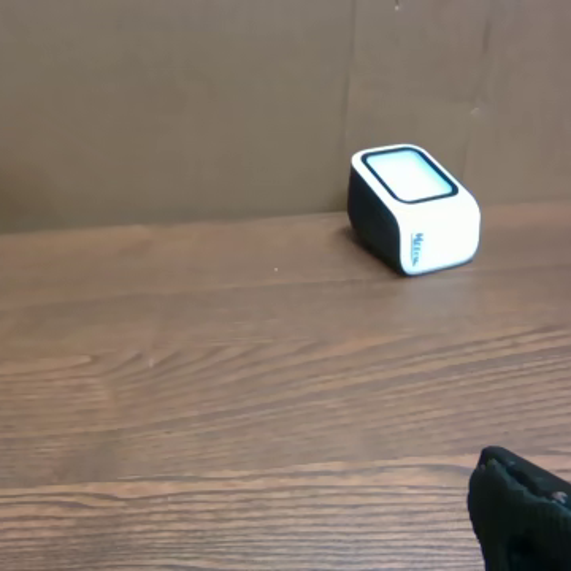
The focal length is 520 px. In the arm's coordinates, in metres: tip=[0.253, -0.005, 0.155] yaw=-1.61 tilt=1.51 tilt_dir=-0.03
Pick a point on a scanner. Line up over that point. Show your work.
Scanner: pixel (414, 210)
Where the gripper would land: below the image
Gap right in the image ≈ 0.170 m
Gap up in the image ≈ 0.373 m
Image right, in the arm's axes = (cos(yaw), sin(yaw)) = (cos(-1.61), sin(-1.61)) = (-0.039, -0.999)
Image up, in the arm's axes = (-sin(yaw), cos(yaw)) = (0.999, -0.039)
Move = gap right × image right + gap up × image up = 0.170 × (-0.039, -0.999) + 0.373 × (0.999, -0.039) = (0.366, -0.184) m
Target = tip + move = (0.253, -0.005) + (0.366, -0.184) = (0.619, -0.189) m
Distance to move = √(0.366² + (-0.184)²) = 0.410 m
Already lined up (within 0.02 m)? 0.410 ≥ 0.02, so no
